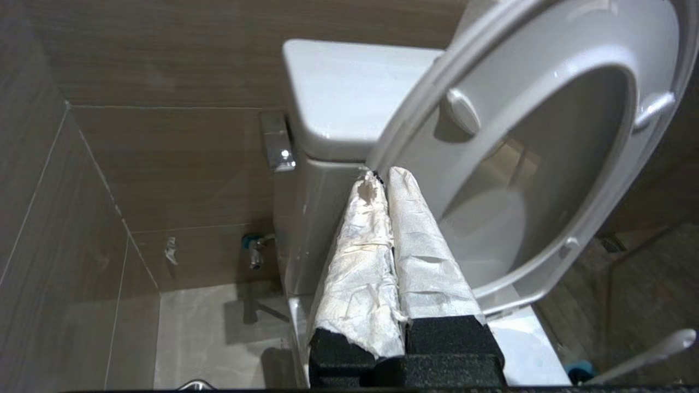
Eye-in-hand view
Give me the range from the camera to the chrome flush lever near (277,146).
0.323 m.
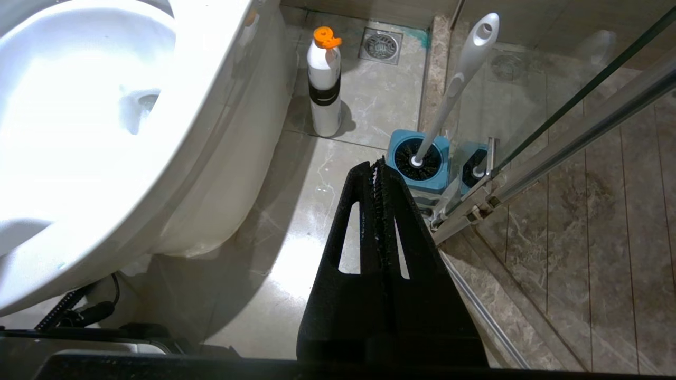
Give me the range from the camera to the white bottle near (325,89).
0.604 m.
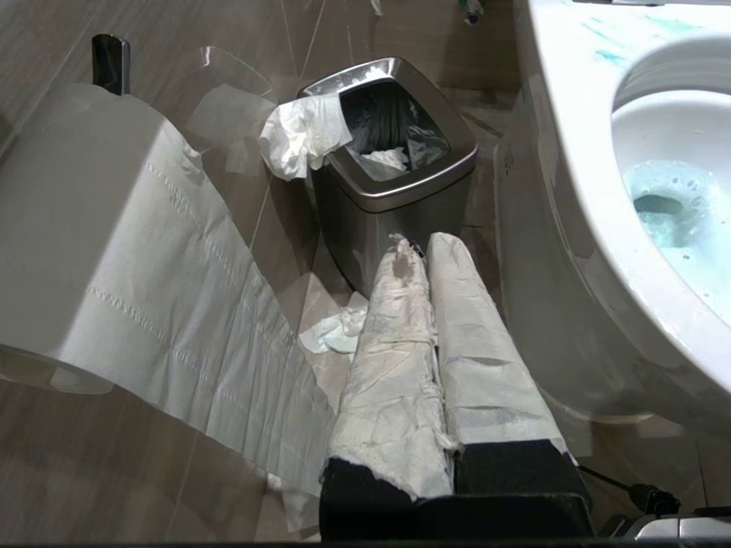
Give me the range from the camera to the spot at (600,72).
0.475 m.
